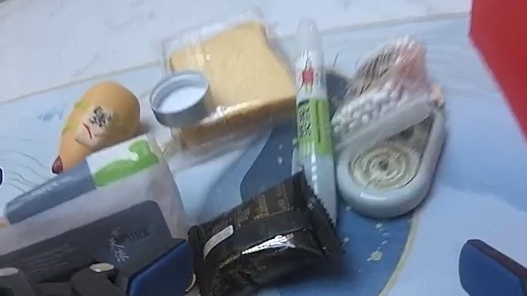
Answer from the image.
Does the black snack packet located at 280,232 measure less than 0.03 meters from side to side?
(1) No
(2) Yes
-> 1
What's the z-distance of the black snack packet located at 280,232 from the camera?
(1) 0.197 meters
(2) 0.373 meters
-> 1
